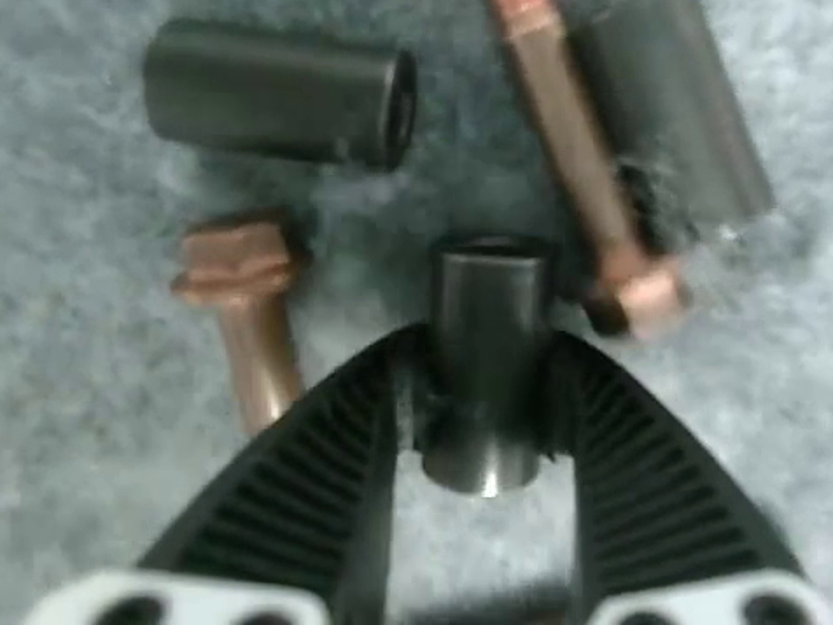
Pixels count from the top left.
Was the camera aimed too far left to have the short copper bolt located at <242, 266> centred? no
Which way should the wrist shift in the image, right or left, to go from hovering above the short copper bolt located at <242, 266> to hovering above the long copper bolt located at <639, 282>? right
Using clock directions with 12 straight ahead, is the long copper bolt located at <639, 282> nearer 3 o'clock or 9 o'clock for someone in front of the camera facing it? 9 o'clock
